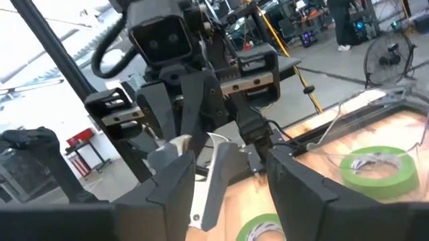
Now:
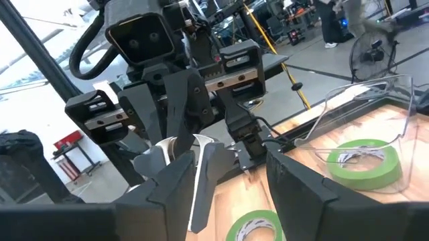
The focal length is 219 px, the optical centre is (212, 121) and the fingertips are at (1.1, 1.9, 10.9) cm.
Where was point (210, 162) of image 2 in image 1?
[223, 162]
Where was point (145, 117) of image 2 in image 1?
[160, 115]
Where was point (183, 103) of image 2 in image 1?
[198, 103]
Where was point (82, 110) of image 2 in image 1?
[100, 106]
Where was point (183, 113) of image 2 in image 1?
[198, 113]
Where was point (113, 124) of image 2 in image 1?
[128, 121]
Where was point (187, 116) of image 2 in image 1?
[201, 117]
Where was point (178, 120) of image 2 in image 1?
[193, 120]
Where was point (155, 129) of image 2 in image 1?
[169, 127]
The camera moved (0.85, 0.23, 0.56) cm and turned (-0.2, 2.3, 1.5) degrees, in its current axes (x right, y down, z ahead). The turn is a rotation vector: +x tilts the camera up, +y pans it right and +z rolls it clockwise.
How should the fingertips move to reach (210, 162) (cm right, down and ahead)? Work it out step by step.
Match in image 1: (223, 162)
Lens distortion: small
With the camera's turn undone = (223, 162) rotated by (0.2, -2.3, -1.5) degrees = (215, 161)
Parallax in x = 215 - 210 = 5 px, too small to triangulate
Depth ≈ 13.7 cm
Right of the camera = (x - centre x) · depth / focal length = (210 - 212) · 13.7 / 219 = -0.1 cm
Down from the camera = (y - centre y) · depth / focal length = (162 - 121) · 13.7 / 219 = 2.6 cm
From the fingertips = (right, down, depth) - fingertips = (-0.1, 2.6, 13.7) - (1.1, 1.9, 10.9) = (-1.2, 0.7, 2.8) cm
Between the fingers? no
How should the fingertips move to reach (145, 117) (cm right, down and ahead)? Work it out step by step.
Match in image 1: (160, 115)
Lens distortion: small
With the camera's turn undone = (160, 115) rotated by (0.2, -2.3, -1.5) degrees = (150, 116)
Parallax in x = 150 - 145 = 5 px, too small to triangulate
Depth ≈ 17.4 cm
Right of the camera = (x - centre x) · depth / focal length = (145 - 212) · 17.4 / 219 = -5.3 cm
Down from the camera = (y - centre y) · depth / focal length = (117 - 121) · 17.4 / 219 = -0.3 cm
From the fingertips = (right, down, depth) - fingertips = (-5.3, -0.3, 17.4) - (1.1, 1.9, 10.9) = (-6.4, -2.2, 6.5) cm
Between the fingers? no
